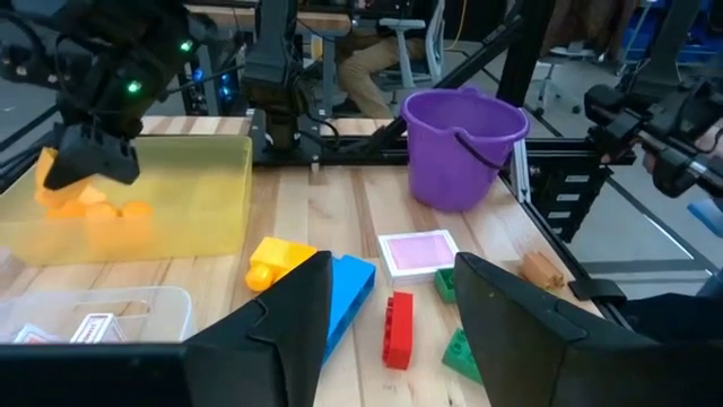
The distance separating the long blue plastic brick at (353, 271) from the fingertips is 280mm.
